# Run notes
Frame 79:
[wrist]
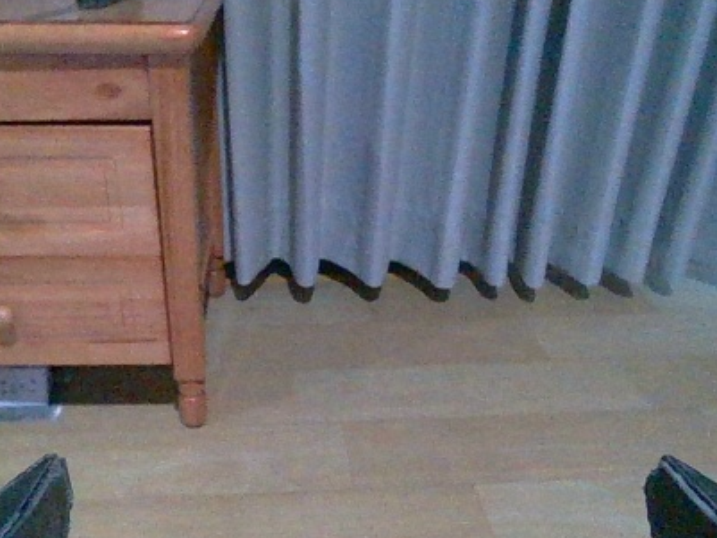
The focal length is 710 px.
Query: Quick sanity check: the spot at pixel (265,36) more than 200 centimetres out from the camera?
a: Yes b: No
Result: b: No
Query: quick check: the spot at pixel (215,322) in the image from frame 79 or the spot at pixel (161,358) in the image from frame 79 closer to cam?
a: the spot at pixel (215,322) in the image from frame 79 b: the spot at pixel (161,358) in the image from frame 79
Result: b: the spot at pixel (161,358) in the image from frame 79
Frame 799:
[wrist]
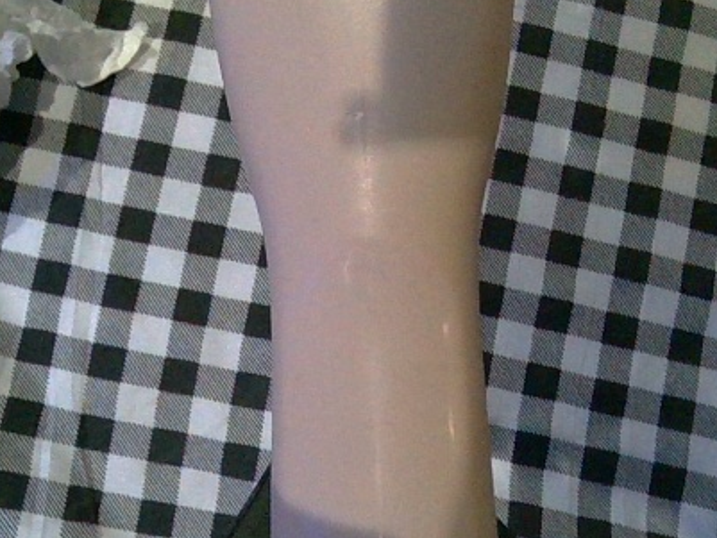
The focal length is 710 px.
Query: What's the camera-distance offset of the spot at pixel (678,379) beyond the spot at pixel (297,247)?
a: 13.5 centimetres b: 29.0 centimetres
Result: a: 13.5 centimetres
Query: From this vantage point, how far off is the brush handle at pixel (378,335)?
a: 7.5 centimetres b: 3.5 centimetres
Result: a: 7.5 centimetres
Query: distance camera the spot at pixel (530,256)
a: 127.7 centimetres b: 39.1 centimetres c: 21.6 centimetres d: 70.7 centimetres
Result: c: 21.6 centimetres
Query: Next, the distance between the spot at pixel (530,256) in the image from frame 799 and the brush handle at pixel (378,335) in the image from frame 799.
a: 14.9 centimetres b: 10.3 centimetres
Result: a: 14.9 centimetres
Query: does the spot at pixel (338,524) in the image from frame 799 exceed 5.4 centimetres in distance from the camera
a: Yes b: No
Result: a: Yes
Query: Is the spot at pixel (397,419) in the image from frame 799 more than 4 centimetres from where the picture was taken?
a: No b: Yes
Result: b: Yes
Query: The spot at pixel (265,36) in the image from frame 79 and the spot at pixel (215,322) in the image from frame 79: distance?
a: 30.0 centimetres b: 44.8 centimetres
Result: b: 44.8 centimetres
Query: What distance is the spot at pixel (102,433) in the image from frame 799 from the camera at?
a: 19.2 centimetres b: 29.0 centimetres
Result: a: 19.2 centimetres
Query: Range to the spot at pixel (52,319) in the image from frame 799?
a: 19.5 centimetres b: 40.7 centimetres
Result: a: 19.5 centimetres
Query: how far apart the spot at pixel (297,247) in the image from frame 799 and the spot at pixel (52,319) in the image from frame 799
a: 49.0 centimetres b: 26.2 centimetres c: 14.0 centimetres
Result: c: 14.0 centimetres
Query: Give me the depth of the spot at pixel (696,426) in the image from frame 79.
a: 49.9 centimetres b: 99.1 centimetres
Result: b: 99.1 centimetres
